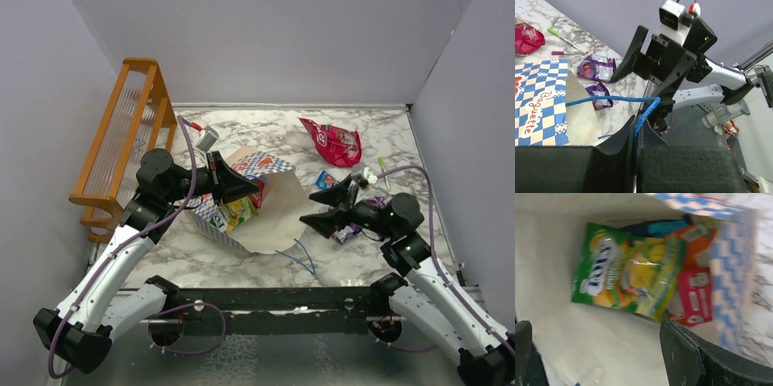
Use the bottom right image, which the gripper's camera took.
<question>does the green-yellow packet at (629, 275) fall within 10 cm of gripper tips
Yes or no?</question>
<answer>no</answer>
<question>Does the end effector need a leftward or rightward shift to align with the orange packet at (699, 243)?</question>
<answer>right</answer>
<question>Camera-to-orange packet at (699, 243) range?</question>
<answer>39.3 cm</answer>
